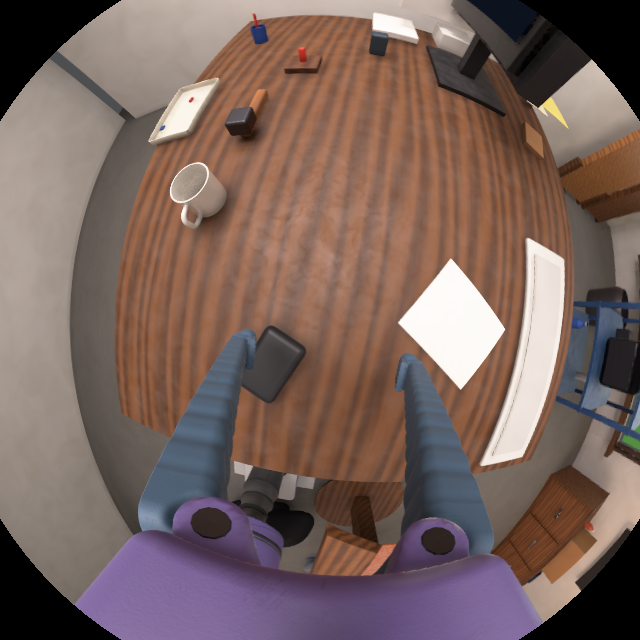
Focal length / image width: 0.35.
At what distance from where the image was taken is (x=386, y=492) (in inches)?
46.98

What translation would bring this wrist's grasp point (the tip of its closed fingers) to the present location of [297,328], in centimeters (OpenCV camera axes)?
(-5.2, -3.6, 12.8)

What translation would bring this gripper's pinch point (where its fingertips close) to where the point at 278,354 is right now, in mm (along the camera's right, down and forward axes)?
(-84, 10, 102)

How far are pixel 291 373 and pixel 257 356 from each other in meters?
0.070

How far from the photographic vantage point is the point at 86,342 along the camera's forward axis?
50.17 inches

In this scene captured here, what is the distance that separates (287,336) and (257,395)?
0.428 feet

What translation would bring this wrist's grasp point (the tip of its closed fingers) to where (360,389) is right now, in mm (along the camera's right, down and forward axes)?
(71, 85, 131)

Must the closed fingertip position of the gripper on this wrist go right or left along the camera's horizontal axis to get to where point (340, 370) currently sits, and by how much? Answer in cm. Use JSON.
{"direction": "right", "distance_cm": 3.0}

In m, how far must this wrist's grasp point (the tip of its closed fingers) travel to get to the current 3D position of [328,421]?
0.209

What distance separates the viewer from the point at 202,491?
44 millimetres

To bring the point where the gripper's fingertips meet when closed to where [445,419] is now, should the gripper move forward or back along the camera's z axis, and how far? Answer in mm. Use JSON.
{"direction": "back", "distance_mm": 189}

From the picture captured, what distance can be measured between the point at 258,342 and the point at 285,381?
0.088 m

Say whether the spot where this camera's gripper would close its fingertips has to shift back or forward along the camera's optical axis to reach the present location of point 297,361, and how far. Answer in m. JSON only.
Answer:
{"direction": "forward", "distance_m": 0.105}

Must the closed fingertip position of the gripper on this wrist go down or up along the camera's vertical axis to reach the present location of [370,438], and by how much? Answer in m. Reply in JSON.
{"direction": "down", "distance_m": 0.203}

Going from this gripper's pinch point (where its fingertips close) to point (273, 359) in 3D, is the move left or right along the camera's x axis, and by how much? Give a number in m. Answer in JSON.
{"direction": "left", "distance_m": 0.093}

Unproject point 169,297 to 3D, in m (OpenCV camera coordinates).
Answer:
(-0.339, -0.051, 0.433)

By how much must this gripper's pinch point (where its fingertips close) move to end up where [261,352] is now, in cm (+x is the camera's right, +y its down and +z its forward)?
(-11.6, 0.7, 10.3)

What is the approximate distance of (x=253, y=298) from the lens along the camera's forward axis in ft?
1.397

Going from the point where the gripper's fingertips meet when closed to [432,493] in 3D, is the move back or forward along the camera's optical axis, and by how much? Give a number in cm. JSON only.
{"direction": "back", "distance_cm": 24.5}

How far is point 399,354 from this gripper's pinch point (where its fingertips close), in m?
0.193
